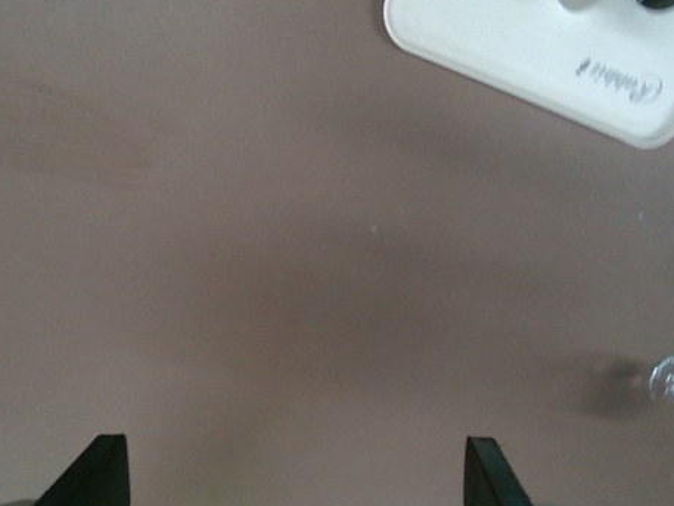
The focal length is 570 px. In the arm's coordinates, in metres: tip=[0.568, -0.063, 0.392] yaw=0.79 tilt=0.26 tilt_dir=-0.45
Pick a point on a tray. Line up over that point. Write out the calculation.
Tray: at (446, 14)
Where the gripper would land: (284, 183)
Offset right in the picture ≈ 0.146 m
Offset up in the picture ≈ 0.146 m
Picture right, in the arm's axes = (cos(yaw), sin(yaw)) = (cos(0.79), sin(0.79)) = (0.704, 0.710)
Picture up, in the arm's axes = (-sin(yaw), cos(yaw)) = (-0.710, 0.704)
Move = offset right * picture right + offset up * picture up = 0.146 * (0.704, 0.710) + 0.146 * (-0.710, 0.704) = (-0.001, 0.206) m
New position = tip + move = (0.568, -0.063) + (-0.001, 0.206) = (0.567, 0.143) m
Distance to move = sqrt((-0.001)^2 + 0.206^2) = 0.206 m
Lined up before moving (within 0.02 m)? 0.206 >= 0.02, so no
